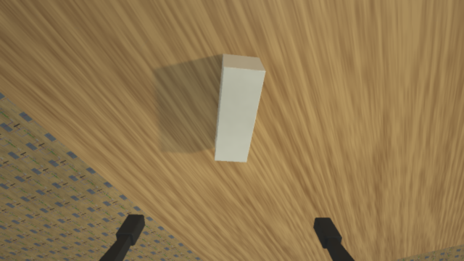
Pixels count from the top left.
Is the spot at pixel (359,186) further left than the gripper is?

No

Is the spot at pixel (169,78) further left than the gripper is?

Yes

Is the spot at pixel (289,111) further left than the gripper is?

No

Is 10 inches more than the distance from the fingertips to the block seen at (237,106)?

Yes

